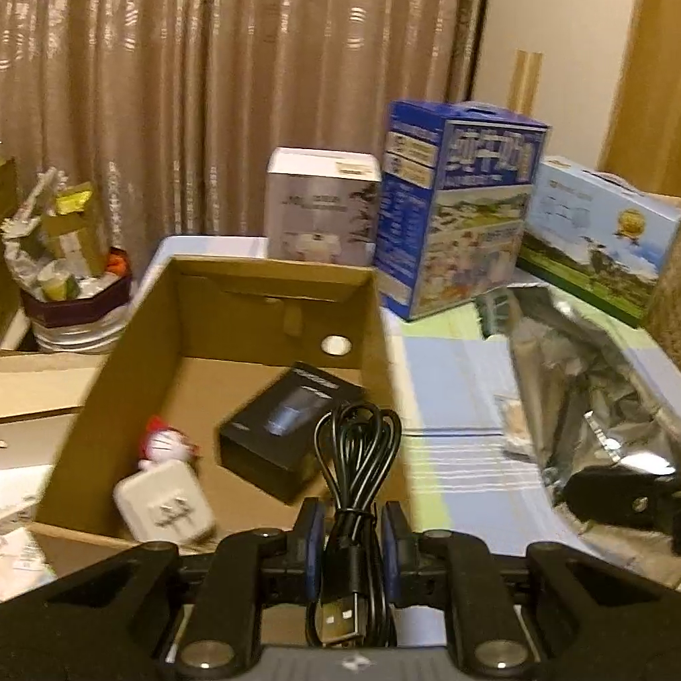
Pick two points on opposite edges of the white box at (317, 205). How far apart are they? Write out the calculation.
Real span ≈ 13.7 cm
Opposite edges: (266, 201), (376, 211)
Span in the image = √((376 − 266)² + (211 − 201)²) = 110 px
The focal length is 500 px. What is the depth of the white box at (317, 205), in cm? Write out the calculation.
Depth = focal length × real span / span in the image = 500 × 13.7 / 110 = 62.3 cm
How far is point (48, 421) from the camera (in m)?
0.672
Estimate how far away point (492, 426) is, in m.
0.527
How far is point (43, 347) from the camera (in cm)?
108.5
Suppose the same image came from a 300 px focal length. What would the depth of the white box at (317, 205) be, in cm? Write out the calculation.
Depth = focal length × real span / span in the image = 300 × 13.7 / 110 = 37.4 cm
